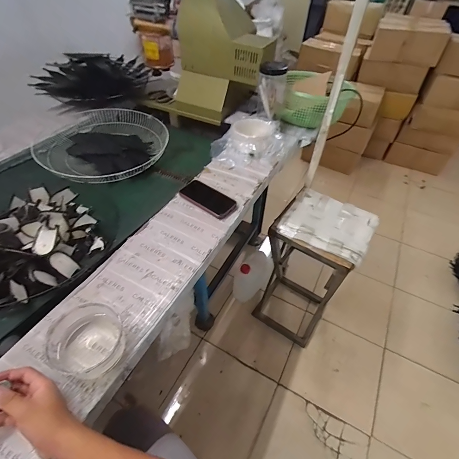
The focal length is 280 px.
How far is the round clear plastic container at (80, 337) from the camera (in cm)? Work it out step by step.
Opposite edges: (45, 343), (125, 342)
Actual span ≈ 14.0 cm
Apparent span = √((125 - 45)² + (343 - 342)²) = 80 px
Depth = focal length × actual span / apparent span = 280 × 14.0 / 80 = 49.0 cm
